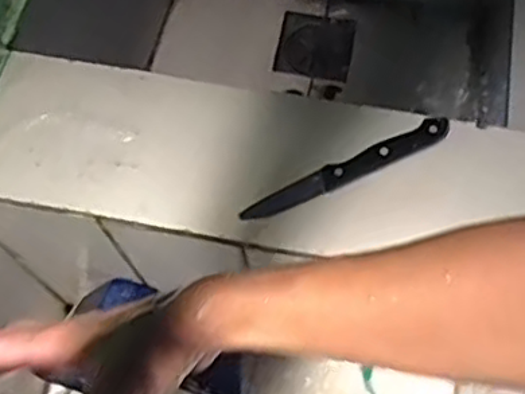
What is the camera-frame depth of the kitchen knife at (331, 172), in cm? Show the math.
Opposite edges: (240, 219), (449, 123)
Physical size parallel to the image plane ~ 17.9 cm
Size in the image = sqrt((449 - 240)**2 + (219 - 123)**2) = 230 px
Focal length ~ 760 px
Depth = focal length * physical size / size in the image = 760 * 17.9 / 230 = 59.1 cm
